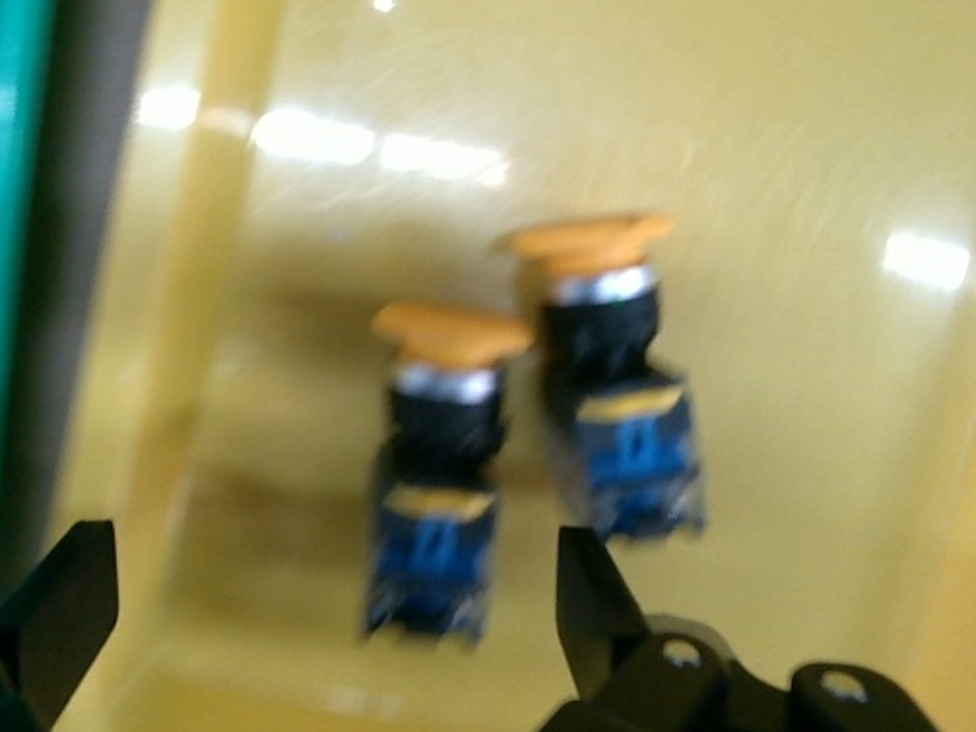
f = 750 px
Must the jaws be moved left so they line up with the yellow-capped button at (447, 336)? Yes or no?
no
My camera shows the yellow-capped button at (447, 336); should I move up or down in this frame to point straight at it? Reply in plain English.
In the wrist camera frame, the gripper points at the yellow-capped button at (447, 336) by going up.
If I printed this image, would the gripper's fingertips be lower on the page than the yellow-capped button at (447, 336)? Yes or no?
Yes.
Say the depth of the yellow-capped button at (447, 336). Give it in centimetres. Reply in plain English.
Along the camera's viewing axis, the yellow-capped button at (447, 336) is 17.8 cm out.
